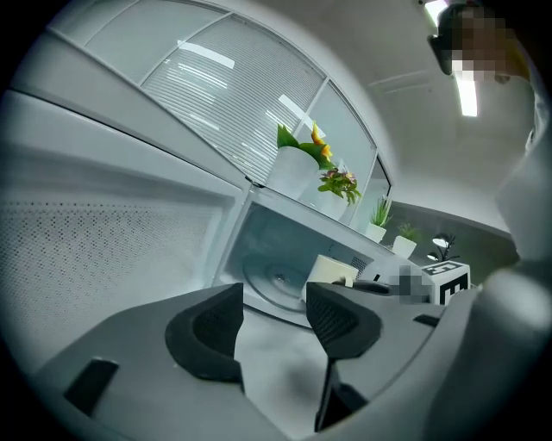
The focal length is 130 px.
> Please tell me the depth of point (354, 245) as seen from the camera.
0.228m
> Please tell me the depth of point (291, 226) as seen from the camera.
0.491m
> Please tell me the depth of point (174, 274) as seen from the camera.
0.127m
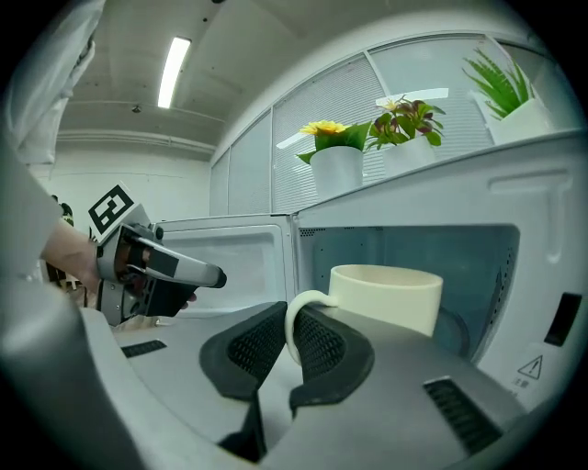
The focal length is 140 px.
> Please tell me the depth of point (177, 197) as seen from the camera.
2.229m
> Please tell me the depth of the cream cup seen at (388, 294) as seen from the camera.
0.070m
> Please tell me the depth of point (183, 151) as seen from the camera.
2.199m
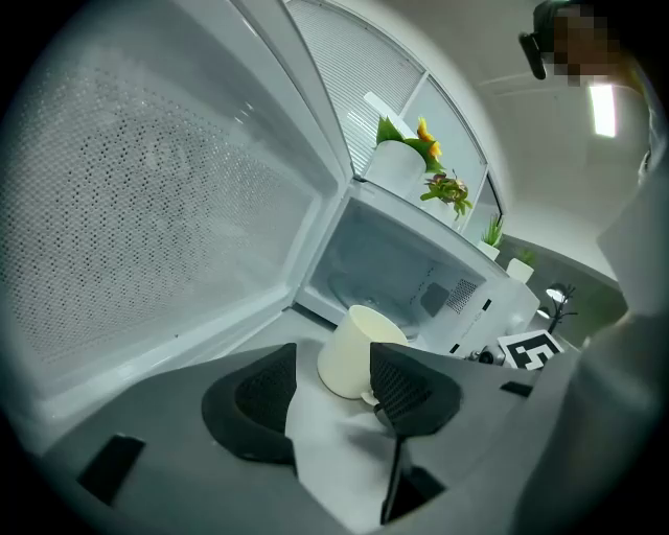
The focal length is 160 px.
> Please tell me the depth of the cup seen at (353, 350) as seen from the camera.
0.138m
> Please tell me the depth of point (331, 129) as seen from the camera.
0.105m
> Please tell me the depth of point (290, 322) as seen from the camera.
0.241m
